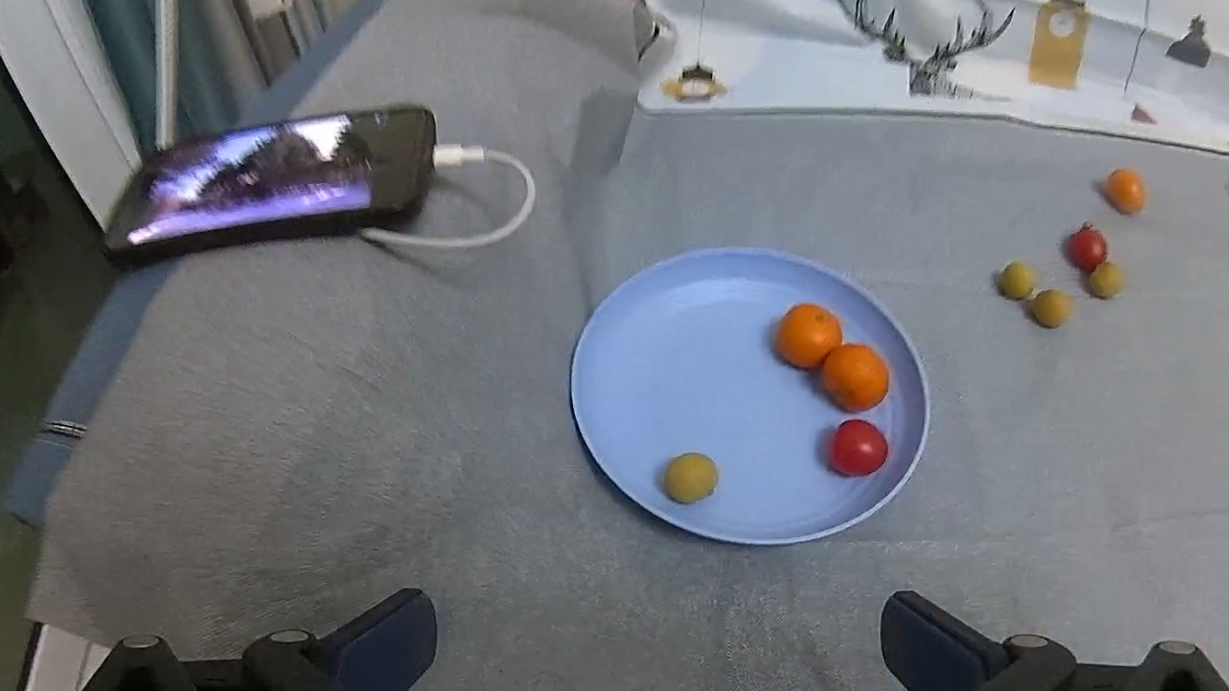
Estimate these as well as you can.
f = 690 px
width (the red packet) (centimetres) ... Not in frame.
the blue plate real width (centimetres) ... 19.6
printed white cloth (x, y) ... (1005, 47)
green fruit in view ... Yep.
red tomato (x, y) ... (858, 447)
